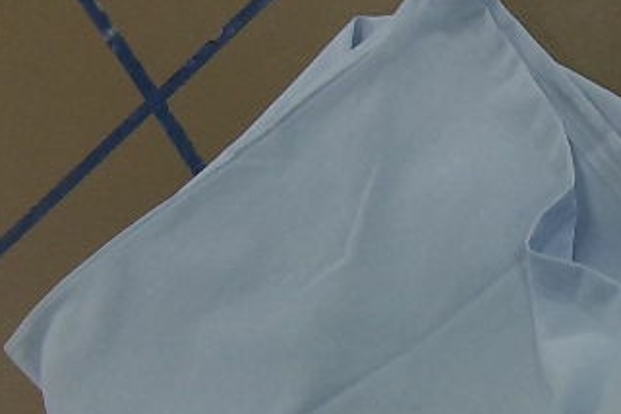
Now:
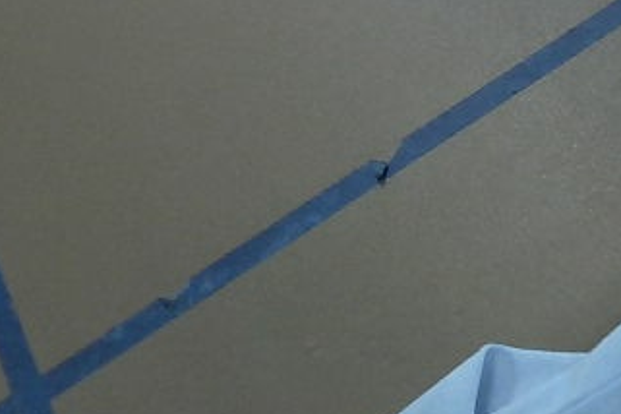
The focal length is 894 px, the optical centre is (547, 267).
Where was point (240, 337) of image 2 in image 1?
[253, 54]
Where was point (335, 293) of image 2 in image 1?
[297, 24]
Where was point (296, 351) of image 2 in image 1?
[282, 57]
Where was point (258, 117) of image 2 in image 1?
out of view
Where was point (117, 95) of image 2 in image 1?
out of view
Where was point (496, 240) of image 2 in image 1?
out of view
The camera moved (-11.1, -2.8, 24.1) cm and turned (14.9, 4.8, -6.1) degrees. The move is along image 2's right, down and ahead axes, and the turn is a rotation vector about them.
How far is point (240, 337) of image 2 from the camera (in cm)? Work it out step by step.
Same point in image 1: (253, 54)
Lens distortion: small
With the camera's turn undone = (253, 54) rotated by (-14.9, -4.8, 6.1) degrees = (190, 254)
Parallax in y = 254 - 337 = -83 px
Pixels from centre = 254 - 267 = -13 px
Depth = (focal length × move down - pixels from centre × move ahead) / parallax = (894 × (-2.8) - (-13) × 24.1) / (-83) = (-2503.2 - (-313.3)) / (-83) = -2189.9 / (-83) = 26.4 cm
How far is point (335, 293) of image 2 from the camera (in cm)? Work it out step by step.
Same point in image 1: (297, 24)
Lens distortion: small
With the camera's turn undone = (297, 24) rotated by (-14.9, -4.8, 6.1) degrees = (241, 230)
Parallax in x = 241 - 335 = -94 px
Pixels from centre = 241 - 547 = -306 px
Depth = (focal length × move right - pixels from centre × move ahead) / parallax = (894 × (-11.1) - (-306) × 24.1) / (-94) = (-9923.4 - (-7374.6)) / (-94) = -2548.8 / (-94) = 27.1 cm
